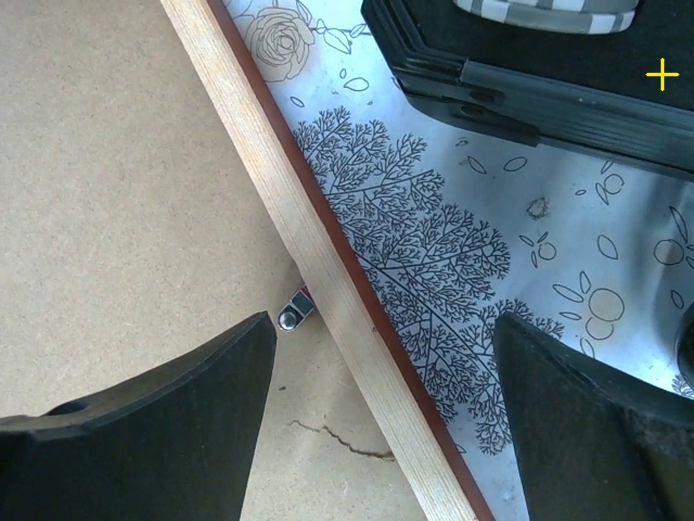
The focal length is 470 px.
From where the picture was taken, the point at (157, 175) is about 172mm away.
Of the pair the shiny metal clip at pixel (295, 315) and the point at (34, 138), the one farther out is the point at (34, 138).
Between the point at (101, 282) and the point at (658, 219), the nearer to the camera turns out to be the point at (658, 219).
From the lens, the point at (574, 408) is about 82mm away.
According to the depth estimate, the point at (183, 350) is 172mm from the camera.
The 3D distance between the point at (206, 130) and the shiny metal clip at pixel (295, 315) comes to 71mm.
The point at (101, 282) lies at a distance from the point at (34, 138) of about 61mm.
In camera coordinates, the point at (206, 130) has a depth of 167mm.
